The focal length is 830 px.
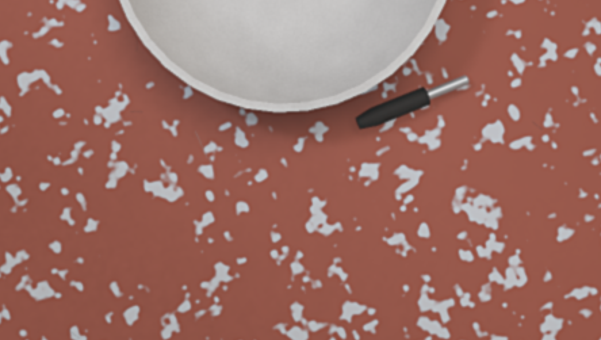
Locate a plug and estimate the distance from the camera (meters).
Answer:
(406,103), 0.334 meters

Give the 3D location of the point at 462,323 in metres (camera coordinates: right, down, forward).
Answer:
(0.066, 0.063, 0.340)

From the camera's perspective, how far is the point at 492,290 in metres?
0.34

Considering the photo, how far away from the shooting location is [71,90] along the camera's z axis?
1.108 feet

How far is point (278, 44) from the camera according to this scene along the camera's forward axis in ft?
1.10

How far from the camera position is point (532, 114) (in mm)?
343

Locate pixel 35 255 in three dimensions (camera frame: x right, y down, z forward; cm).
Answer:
(-10.8, 3.5, 33.5)

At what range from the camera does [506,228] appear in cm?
34.2

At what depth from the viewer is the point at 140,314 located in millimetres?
336

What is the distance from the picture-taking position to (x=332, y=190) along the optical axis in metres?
0.34

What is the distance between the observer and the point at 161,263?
1.105 ft
